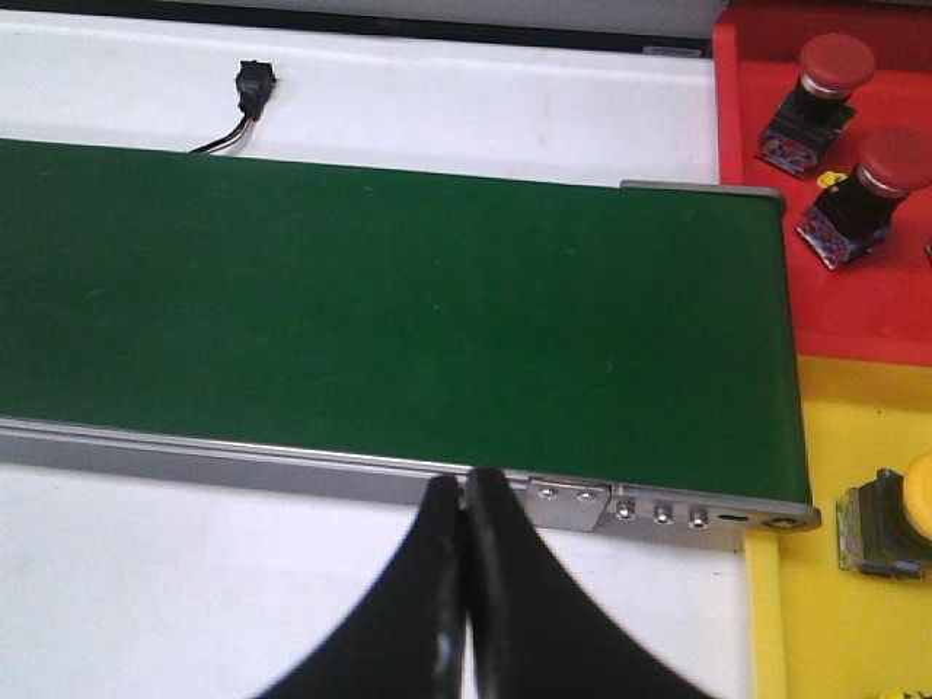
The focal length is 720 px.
Because of the yellow tray at (839, 634), which side of the frame is the risky lane, right or left?
right
When adding a border on one side to centre the red tray at (865, 309), which side gets the border, right or left?
right
Picture a shutter sliding up over the image from the bottom. Which gets covered first: the red button at (839, 61) or the smooth yellow plastic button at (918, 481)?
the smooth yellow plastic button
Suppose another picture is butted against this photo's right edge. Is the smooth yellow plastic button at (918, 481) nearer that shared border than the opposite edge?
yes
